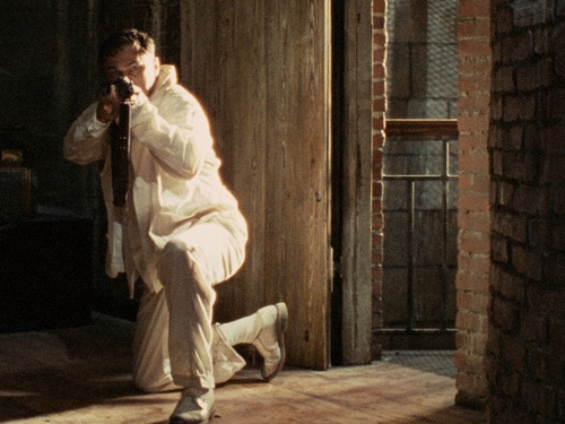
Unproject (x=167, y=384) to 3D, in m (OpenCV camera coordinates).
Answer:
(-0.52, 0.78, 4.72)

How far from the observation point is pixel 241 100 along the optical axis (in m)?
5.42

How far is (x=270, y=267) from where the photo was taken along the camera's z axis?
17.6ft

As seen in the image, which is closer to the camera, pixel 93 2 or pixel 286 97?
pixel 286 97

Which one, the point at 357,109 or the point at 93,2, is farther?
the point at 93,2

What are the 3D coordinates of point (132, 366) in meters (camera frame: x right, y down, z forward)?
(-0.74, 0.75, 5.09)

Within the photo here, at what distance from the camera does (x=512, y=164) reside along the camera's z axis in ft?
9.29

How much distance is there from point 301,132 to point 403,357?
1392 millimetres

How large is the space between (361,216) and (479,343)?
99 cm

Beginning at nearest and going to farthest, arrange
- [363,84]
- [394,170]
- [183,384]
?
1. [183,384]
2. [363,84]
3. [394,170]

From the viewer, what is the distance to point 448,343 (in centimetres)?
612

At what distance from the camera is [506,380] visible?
2.90m

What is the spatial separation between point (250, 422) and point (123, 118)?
4.74ft

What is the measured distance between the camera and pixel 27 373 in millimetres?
4917

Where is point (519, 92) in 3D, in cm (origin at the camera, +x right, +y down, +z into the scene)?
(63, -32, 279)

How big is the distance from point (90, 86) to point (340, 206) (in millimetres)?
2196

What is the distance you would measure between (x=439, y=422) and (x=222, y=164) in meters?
1.95

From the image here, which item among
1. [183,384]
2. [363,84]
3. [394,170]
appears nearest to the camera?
[183,384]

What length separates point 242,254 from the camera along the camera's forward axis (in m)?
4.59

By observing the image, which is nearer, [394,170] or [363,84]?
[363,84]

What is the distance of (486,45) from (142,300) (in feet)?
6.24

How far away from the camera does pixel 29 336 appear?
5825 millimetres

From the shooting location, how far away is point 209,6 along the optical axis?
5.55m
